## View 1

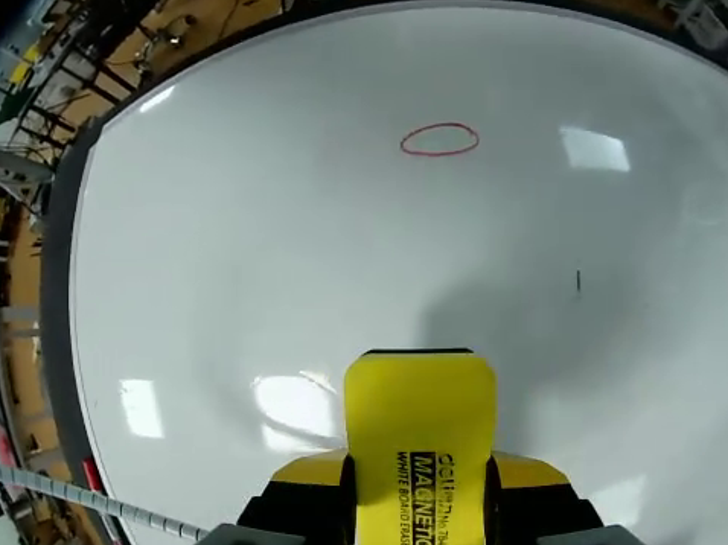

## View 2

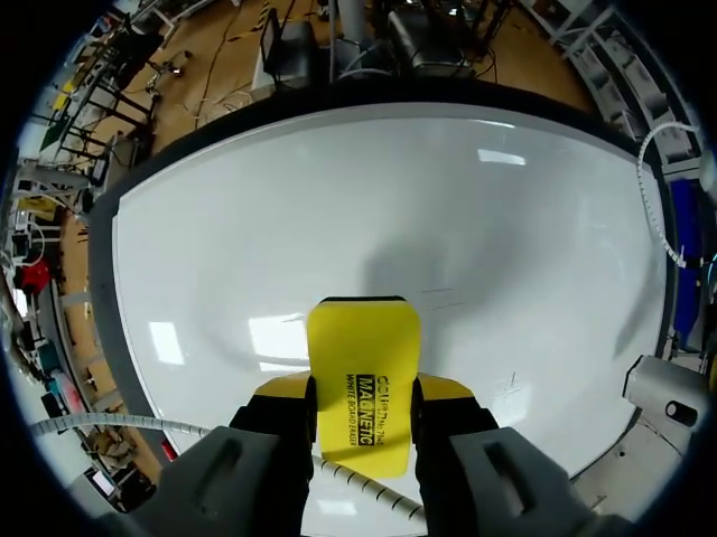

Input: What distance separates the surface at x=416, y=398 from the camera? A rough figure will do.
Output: 0.08 metres.
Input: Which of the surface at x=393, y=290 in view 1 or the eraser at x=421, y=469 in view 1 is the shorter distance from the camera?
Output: The eraser at x=421, y=469 in view 1.
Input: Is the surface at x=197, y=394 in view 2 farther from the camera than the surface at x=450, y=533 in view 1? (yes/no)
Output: Yes.
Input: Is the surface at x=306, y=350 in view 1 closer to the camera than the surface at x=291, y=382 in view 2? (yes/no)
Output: No.
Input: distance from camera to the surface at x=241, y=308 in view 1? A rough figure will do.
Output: 0.19 metres.
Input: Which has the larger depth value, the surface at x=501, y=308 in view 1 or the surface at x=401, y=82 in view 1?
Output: The surface at x=401, y=82 in view 1.
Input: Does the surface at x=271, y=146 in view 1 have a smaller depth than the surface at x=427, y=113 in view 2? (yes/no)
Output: No.
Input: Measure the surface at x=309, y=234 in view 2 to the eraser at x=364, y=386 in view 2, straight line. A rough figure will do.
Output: 0.11 metres.
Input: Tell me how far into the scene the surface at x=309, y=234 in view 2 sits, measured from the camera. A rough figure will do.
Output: 0.17 metres.
